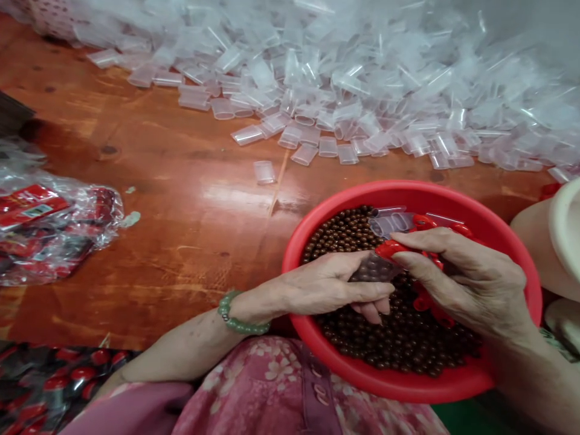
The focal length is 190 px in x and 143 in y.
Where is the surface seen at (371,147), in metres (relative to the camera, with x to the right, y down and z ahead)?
(0.166, -0.188, 0.388)

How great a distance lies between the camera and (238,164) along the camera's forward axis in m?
0.378

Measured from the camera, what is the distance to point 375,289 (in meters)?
0.163

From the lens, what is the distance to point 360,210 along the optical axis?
30.7cm

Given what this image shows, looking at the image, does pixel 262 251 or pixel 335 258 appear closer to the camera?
pixel 335 258

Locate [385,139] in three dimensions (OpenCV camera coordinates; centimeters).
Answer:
(19.6, -21.2, 38.9)

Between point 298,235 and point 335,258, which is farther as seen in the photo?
point 298,235

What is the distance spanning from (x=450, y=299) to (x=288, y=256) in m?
0.149

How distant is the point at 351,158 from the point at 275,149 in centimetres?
15.4

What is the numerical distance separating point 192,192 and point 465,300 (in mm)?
397

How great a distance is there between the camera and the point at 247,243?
0.337 meters

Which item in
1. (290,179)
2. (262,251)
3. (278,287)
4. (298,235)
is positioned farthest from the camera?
(290,179)

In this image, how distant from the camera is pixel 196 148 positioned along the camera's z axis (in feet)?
1.241

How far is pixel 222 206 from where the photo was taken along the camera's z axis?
0.351m

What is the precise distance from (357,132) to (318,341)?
464mm

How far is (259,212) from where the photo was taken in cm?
35.3

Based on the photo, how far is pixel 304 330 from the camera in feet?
0.657

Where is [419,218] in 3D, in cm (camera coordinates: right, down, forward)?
(19.2, 0.1, 27.5)

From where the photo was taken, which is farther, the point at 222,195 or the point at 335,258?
the point at 222,195

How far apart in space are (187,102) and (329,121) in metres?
0.278

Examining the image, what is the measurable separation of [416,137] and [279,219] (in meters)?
0.361

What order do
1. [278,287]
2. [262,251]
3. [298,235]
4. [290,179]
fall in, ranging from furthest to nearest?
[290,179] → [262,251] → [298,235] → [278,287]

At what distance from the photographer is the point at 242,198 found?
1.179 ft
